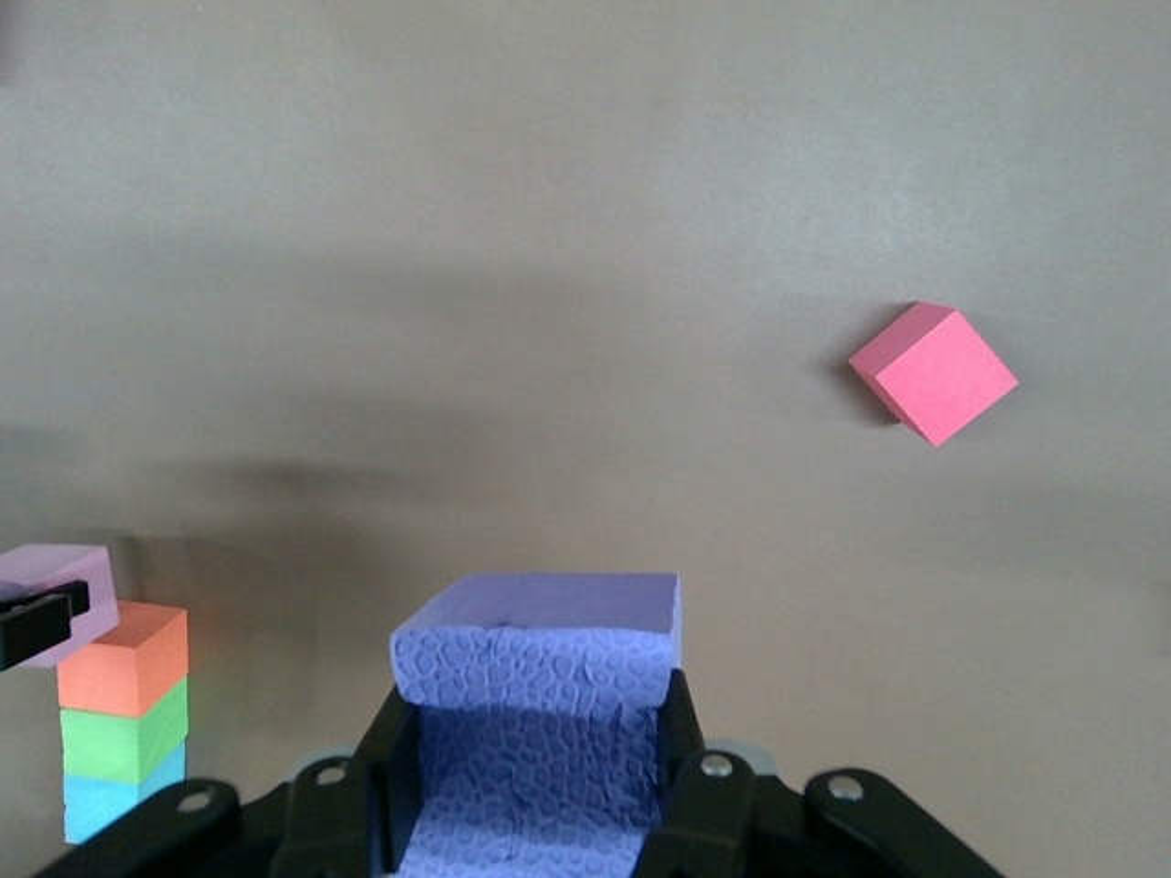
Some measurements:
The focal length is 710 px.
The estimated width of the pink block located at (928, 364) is 6.3 centimeters.
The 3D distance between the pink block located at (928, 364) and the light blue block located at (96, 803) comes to 66.2 centimeters.
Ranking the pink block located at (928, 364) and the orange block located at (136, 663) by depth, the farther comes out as the orange block.
